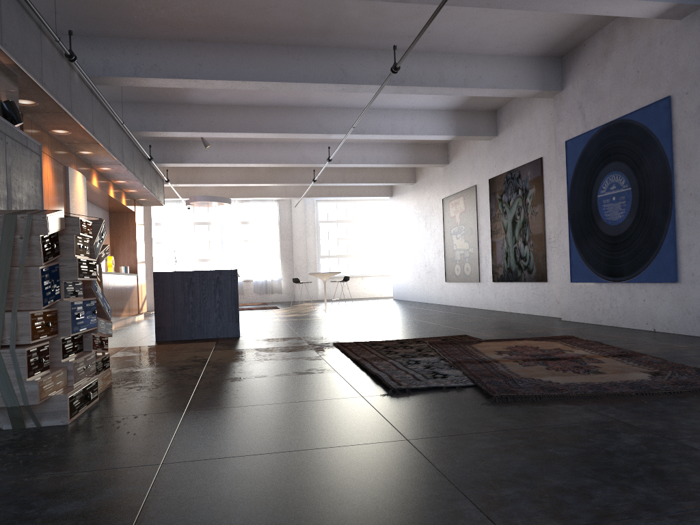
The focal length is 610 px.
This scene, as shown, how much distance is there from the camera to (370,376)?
473 centimetres

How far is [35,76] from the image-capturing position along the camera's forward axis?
5.62m

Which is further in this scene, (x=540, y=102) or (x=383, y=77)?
(x=540, y=102)

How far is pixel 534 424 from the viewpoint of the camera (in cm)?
304

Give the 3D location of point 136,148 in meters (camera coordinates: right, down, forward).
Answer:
(-4.35, -2.31, 11.00)

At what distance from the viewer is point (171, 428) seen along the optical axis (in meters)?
3.26

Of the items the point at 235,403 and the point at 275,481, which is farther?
the point at 235,403

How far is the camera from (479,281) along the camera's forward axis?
1313 cm

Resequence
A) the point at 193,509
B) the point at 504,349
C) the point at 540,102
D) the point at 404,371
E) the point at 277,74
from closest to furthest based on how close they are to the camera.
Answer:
1. the point at 193,509
2. the point at 404,371
3. the point at 504,349
4. the point at 277,74
5. the point at 540,102

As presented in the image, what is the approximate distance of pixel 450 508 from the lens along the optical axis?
6.56ft

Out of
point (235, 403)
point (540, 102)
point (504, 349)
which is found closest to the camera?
point (235, 403)

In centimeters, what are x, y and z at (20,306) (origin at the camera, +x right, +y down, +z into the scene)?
(-203, 18, 347)

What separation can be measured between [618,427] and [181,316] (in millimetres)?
6751

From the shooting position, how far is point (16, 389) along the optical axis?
126 inches

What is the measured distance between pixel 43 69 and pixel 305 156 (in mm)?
8422

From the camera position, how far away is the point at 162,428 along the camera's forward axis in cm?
327

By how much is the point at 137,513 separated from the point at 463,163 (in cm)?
1256

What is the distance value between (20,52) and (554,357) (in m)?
5.29

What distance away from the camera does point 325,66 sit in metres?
8.35

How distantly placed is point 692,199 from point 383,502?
586 centimetres

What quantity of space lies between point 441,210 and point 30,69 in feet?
36.3

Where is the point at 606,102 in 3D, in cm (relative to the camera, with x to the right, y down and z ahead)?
(305, -229, 804)

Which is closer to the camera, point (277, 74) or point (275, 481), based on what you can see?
point (275, 481)
